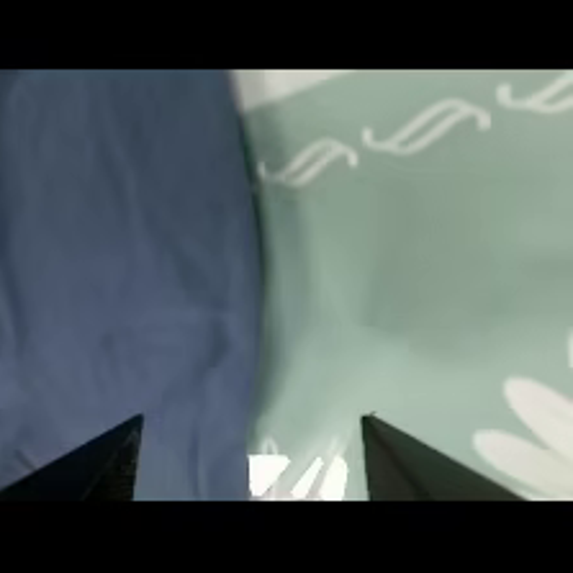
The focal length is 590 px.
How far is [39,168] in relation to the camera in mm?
235

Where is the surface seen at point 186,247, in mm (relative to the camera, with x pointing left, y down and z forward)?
(36, -14, 213)

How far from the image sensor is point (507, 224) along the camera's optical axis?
15.8 centimetres

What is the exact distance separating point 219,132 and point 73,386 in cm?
15.7

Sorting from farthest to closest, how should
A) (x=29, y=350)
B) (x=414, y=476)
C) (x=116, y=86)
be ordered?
(x=29, y=350) → (x=116, y=86) → (x=414, y=476)

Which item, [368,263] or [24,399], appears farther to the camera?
[24,399]

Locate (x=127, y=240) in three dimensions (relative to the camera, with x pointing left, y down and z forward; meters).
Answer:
(0.062, -0.018, 0.225)

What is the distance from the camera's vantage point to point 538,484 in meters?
0.182

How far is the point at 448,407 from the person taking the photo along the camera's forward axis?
18.6 centimetres

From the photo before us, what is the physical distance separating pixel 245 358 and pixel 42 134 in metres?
0.118

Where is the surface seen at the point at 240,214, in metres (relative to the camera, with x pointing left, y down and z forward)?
(0.015, -0.024, 0.197)

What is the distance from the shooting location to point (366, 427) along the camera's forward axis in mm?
191

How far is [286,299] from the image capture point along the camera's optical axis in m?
0.199

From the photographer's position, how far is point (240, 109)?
0.602 feet

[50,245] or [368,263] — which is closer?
[368,263]

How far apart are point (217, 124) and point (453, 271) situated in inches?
3.37

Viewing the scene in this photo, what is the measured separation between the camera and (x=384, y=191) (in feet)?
0.561

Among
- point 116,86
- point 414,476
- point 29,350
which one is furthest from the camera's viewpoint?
point 29,350

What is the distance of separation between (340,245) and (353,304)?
0.020 metres

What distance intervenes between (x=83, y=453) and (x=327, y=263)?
3.59 inches

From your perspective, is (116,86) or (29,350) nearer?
(116,86)

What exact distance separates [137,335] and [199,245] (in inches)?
2.20

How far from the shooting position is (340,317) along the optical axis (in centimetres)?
19.3
